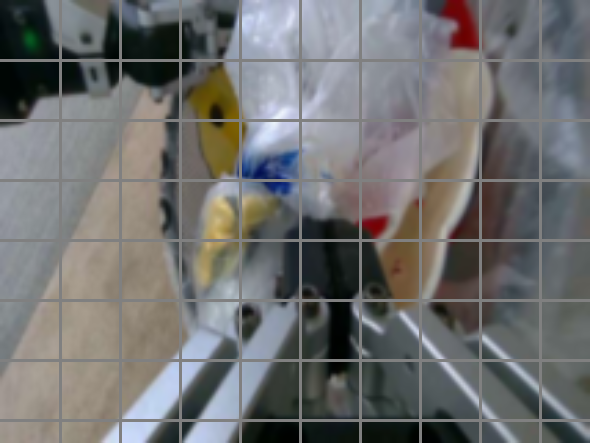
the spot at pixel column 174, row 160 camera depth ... 19 centimeters
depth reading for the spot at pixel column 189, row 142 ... 20 centimeters
